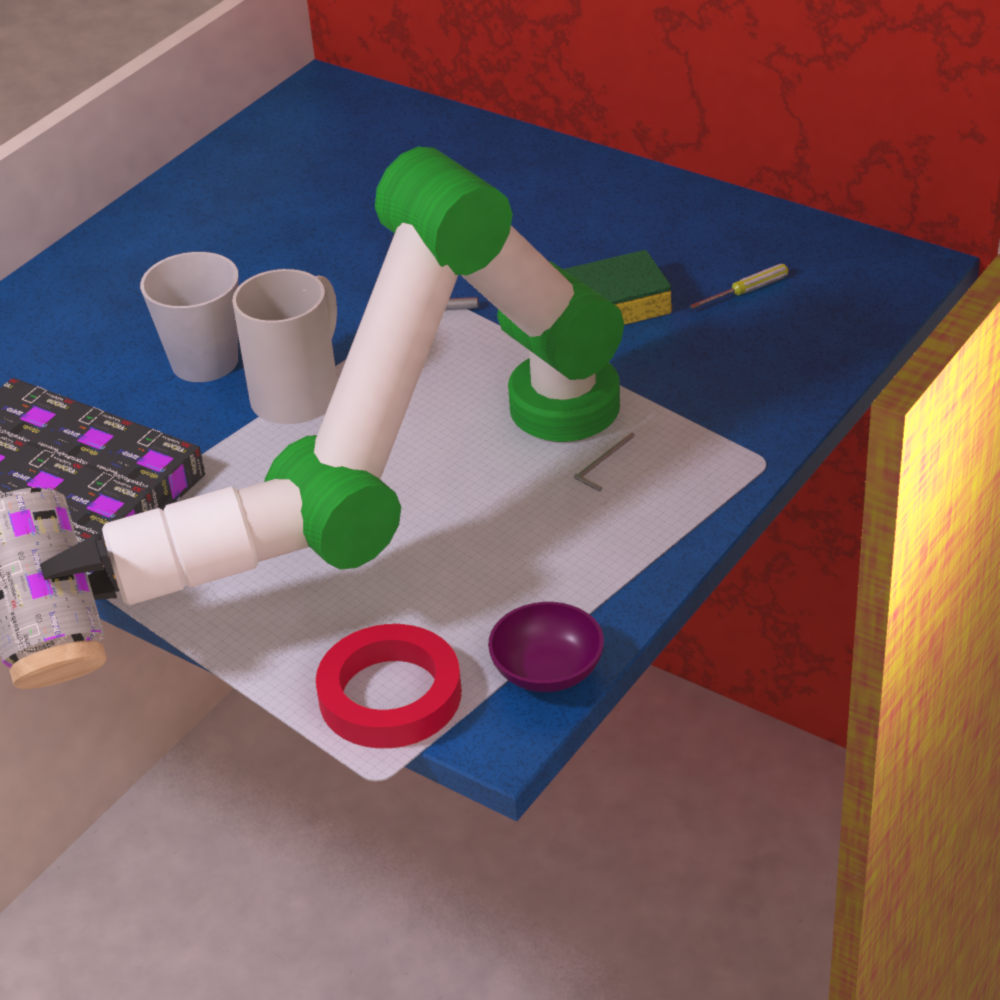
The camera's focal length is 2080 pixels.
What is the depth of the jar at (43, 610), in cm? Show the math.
Real span ≈ 15.3 cm
Edges: (14, 491), (61, 682)
Apparent span = √((61 − 14)² + (682 − 491)²) = 197 px
Distance from the camera = focal length × real span / apparent span = 2080 × 15.3 / 197 = 161.5 cm
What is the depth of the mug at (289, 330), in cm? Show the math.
Real span ≈ 14.0 cm
Edges: (279, 270), (305, 421)
Apparent span = √((305 − 279)² + (421 − 270)²) = 153 px
Distance from the camera = focal length × real span / apparent span = 2080 × 14.0 / 153 = 190.3 cm
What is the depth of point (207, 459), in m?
1.879
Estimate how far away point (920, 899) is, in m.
1.495
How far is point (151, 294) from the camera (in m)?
1.951
